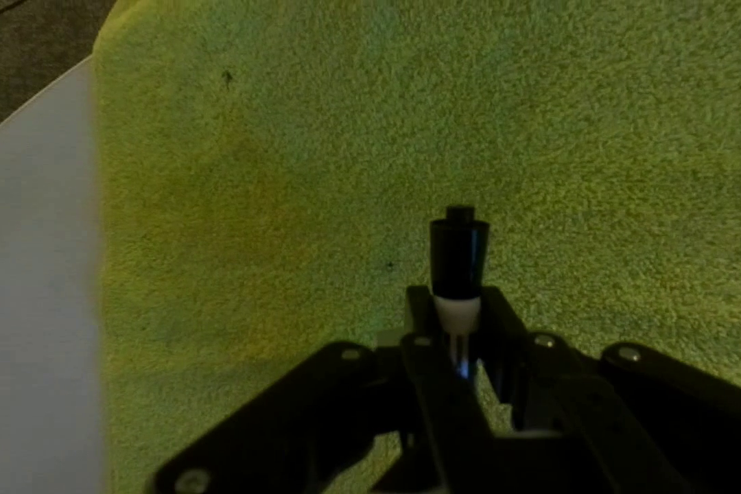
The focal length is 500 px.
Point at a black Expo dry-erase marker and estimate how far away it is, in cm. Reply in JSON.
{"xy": [457, 234], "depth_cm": 15.1}
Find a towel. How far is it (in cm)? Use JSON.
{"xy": [308, 119], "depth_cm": 22.3}
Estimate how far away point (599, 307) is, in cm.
19.6
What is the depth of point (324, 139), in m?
0.222
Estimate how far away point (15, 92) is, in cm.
131.2
